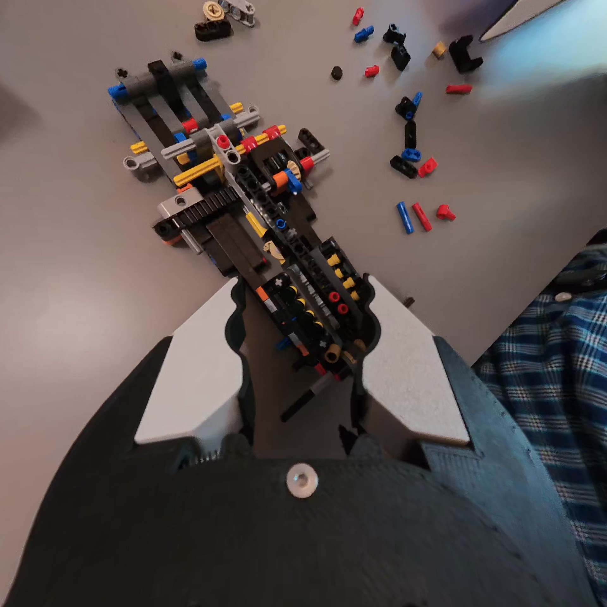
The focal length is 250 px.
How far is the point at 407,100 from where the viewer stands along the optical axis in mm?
193

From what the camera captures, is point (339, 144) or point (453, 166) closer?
point (339, 144)

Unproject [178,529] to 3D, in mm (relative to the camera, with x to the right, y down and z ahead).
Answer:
(-21, 38, 43)

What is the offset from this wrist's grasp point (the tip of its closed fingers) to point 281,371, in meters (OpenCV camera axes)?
(-0.014, 0.059, 0.012)

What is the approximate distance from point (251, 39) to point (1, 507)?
30.1cm

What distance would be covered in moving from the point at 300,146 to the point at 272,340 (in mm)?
134

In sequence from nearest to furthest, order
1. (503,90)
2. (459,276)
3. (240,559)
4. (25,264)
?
(240,559) < (25,264) < (459,276) < (503,90)

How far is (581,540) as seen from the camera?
0.160 metres

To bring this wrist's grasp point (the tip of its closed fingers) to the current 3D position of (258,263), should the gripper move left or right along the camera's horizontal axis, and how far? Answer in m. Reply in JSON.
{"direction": "left", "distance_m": 0.026}

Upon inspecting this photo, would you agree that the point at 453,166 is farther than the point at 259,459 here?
Yes

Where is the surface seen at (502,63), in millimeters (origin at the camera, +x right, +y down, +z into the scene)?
(182, -220, 234)

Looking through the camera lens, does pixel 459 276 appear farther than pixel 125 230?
Yes

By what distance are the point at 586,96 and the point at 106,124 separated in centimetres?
43.7

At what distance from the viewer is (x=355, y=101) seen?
19.0cm

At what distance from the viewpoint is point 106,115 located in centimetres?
14.5

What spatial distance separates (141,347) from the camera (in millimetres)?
143

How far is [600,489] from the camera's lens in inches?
6.15

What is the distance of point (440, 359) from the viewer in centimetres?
8.0

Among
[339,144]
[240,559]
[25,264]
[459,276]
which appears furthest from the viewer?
[459,276]

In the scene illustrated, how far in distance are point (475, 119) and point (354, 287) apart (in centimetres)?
20.4

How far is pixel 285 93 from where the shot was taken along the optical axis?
0.176 meters

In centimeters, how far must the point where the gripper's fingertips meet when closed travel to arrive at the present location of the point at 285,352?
5.1

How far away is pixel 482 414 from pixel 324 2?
0.280 m

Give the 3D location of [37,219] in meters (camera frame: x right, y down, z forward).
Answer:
(-0.140, -0.044, 0.133)

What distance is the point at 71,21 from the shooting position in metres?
0.143

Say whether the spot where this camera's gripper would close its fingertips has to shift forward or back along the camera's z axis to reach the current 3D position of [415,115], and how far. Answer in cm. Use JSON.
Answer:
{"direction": "forward", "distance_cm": 5.2}

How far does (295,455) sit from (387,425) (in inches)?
4.74
